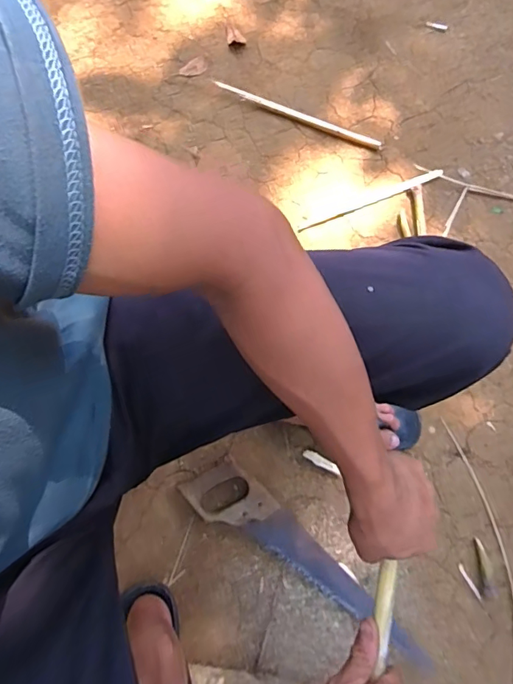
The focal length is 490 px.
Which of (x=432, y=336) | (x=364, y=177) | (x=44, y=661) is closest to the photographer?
(x=432, y=336)

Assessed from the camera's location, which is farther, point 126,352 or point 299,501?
point 299,501

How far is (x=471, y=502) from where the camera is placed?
801 millimetres

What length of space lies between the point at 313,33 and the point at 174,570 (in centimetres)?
108.1

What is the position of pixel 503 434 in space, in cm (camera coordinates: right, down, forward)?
(41.2, 14.6, 81.5)

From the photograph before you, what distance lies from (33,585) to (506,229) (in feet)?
2.959

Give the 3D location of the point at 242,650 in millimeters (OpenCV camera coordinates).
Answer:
(-16, 436, 780)

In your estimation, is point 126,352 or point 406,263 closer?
point 406,263

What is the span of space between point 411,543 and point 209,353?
0.234m

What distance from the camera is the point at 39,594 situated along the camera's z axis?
441 millimetres

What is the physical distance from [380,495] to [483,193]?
0.750 meters

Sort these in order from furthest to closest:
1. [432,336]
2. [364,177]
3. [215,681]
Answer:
[364,177] → [215,681] → [432,336]

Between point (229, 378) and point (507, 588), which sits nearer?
point (229, 378)

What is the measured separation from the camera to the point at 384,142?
94.2 cm

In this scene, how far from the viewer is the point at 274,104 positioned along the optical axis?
3.157ft

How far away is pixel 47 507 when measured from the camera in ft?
1.350

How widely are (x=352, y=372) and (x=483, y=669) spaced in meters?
0.681

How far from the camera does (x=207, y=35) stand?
100.4 centimetres

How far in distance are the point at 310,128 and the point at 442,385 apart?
28.51 inches

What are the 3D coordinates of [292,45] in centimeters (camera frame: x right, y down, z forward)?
(8.0, -65.8, 99.4)

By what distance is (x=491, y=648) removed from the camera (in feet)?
2.509

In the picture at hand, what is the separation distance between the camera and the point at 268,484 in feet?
2.652

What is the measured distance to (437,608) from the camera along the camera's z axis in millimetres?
781
